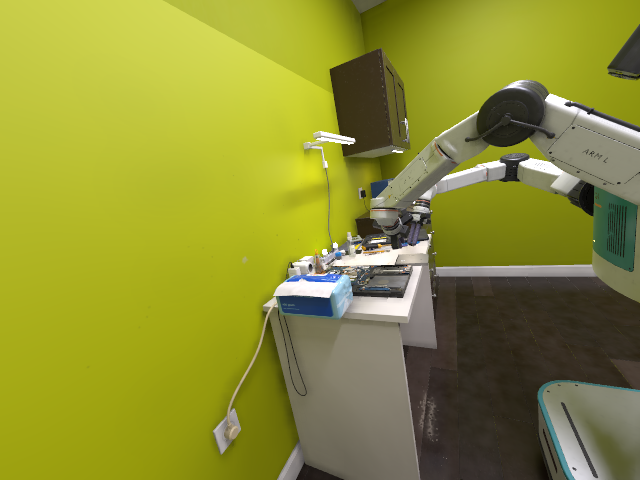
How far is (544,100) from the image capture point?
0.450 meters

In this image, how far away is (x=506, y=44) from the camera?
2010 millimetres

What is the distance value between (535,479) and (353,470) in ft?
2.098

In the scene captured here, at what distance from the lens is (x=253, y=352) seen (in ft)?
2.990

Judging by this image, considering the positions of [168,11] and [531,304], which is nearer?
[168,11]

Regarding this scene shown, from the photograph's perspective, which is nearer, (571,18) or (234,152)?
(234,152)

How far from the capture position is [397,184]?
2.381 feet

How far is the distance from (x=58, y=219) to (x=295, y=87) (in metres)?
1.135

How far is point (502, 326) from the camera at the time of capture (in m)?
1.741

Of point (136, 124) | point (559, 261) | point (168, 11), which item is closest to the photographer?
point (136, 124)

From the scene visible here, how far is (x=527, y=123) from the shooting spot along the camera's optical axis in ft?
1.510

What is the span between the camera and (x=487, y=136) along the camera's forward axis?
20.01 inches

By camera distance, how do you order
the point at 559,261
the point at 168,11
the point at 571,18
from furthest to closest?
the point at 559,261, the point at 571,18, the point at 168,11

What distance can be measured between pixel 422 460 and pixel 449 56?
2.781 metres

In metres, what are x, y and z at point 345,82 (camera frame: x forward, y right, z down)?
(1.644, 0.162, -1.003)

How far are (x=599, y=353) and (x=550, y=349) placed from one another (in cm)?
20.5

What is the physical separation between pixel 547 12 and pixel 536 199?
4.446 feet

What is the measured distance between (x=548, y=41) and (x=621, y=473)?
101.39 inches

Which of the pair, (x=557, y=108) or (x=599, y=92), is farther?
(x=599, y=92)

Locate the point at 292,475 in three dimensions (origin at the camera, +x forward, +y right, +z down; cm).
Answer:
(103.7, -11.1, 94.6)

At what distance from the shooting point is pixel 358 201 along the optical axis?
2.002 m

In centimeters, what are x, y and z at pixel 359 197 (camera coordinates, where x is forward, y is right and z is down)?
(201.8, 30.9, -33.2)

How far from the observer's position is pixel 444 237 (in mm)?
2580
